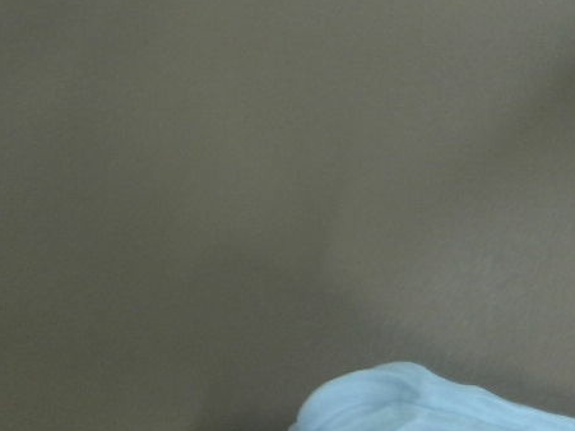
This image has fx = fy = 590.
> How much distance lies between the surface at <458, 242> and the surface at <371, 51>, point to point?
4 inches
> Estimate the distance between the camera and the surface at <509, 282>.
10 inches
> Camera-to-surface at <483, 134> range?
11 inches
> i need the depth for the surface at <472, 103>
11 inches
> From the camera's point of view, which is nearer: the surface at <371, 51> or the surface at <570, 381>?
the surface at <570, 381>
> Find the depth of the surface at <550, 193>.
11 inches
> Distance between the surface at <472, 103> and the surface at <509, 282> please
3 inches
